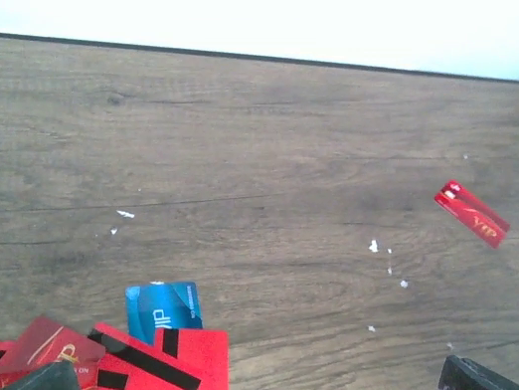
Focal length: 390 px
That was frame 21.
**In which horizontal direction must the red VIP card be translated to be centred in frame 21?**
left

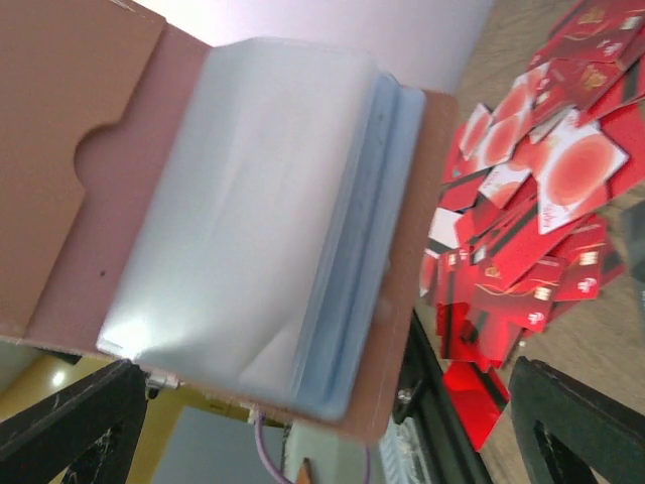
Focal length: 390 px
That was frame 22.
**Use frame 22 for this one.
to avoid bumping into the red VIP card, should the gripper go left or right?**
left

